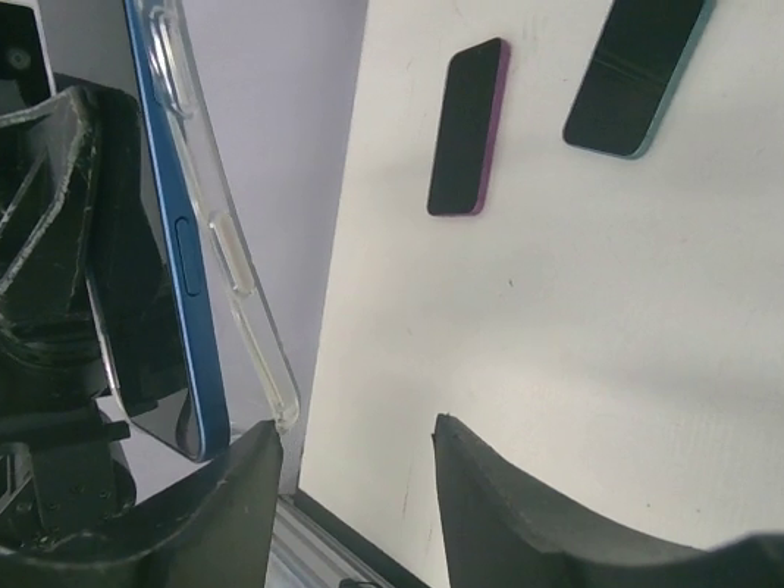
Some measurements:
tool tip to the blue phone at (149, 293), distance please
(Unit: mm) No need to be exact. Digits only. 78
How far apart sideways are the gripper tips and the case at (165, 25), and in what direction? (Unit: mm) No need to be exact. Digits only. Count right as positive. -40
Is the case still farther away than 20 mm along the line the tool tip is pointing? yes
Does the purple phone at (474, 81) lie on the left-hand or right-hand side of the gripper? right
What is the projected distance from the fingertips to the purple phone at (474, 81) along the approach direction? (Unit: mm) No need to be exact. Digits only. 413
